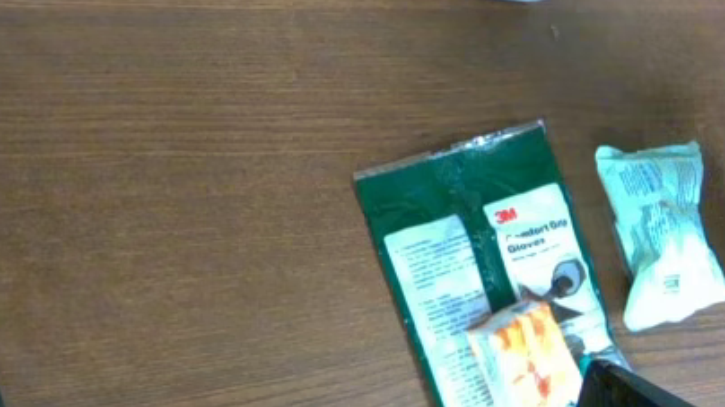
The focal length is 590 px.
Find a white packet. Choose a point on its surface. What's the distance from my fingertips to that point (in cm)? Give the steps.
Where the fingertips would meet: at (289, 399), depth ~ 9.5 cm
White packet: at (654, 176), depth ~ 38.3 cm
Ahead = object depth - fingertip depth = 38.3 - 9.5 = 28.8 cm
Right of the fingertips ~ 23.9 cm
Down from the fingertips ~ -4.5 cm
Straight-line distance = sqrt(ahead**2 + right**2 + down**2) = sqrt(28.8**2 + 23.9**2 + (-4.5)**2) = 37.7 cm
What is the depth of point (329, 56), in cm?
40.0
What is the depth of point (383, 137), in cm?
39.4
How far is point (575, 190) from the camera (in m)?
0.417
